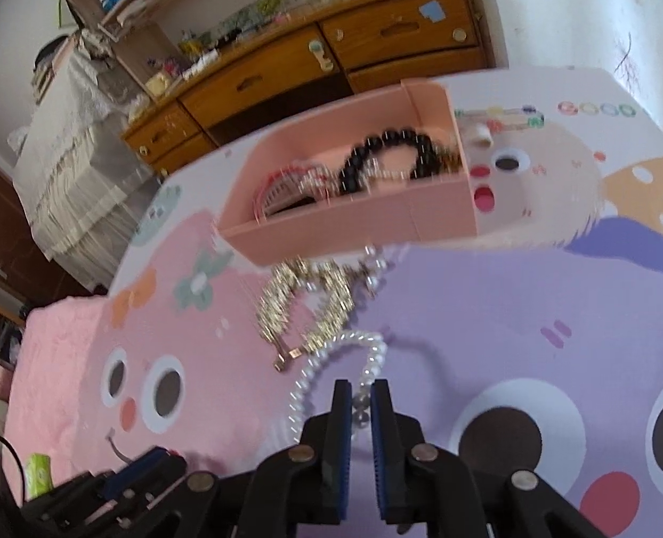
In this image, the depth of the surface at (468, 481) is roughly 5.3 centimeters.
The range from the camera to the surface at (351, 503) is 13.3 centimeters.
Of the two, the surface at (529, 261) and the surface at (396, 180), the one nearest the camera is the surface at (529, 261).
